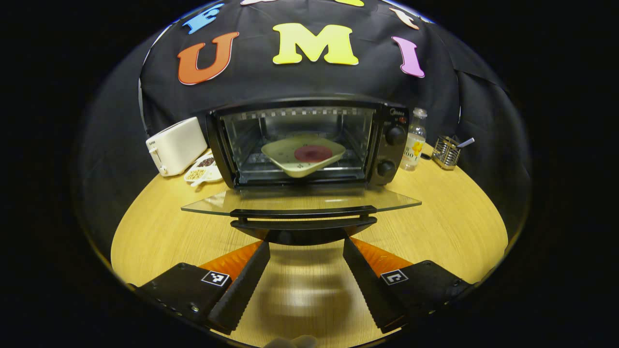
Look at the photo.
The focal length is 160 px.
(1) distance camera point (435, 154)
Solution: Around 36.5 centimetres.
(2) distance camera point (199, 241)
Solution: Around 18.7 centimetres.
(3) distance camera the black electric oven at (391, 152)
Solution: Around 22.5 centimetres.
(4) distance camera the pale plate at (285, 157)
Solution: Around 28.5 centimetres.
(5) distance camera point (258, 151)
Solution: Around 33.7 centimetres.
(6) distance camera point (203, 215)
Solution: Around 23.7 centimetres.
